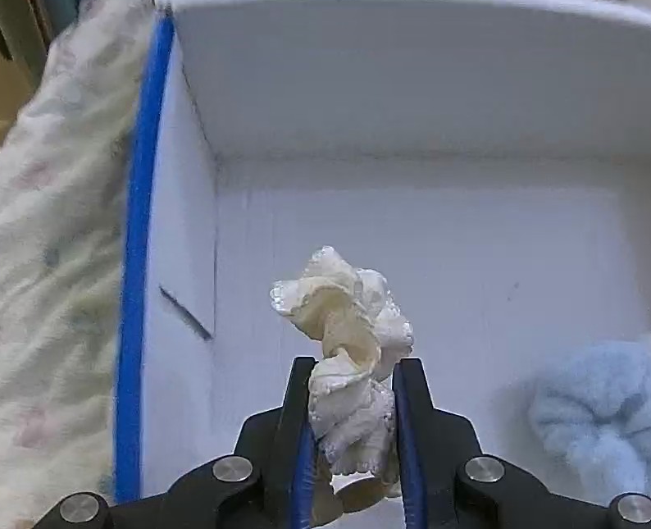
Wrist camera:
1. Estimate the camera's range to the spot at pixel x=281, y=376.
255 millimetres, roughly.
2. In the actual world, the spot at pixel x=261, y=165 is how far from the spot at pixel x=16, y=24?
Best guess: 343 millimetres.
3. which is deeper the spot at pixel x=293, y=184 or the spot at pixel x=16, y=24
The more distant is the spot at pixel x=16, y=24.
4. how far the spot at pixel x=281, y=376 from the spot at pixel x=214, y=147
approx 134 millimetres
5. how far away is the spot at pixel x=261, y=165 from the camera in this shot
Roughly 295 millimetres.
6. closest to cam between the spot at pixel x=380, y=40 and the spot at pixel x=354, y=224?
The spot at pixel x=380, y=40 is closest.
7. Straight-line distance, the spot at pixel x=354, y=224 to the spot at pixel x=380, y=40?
108 millimetres or so.
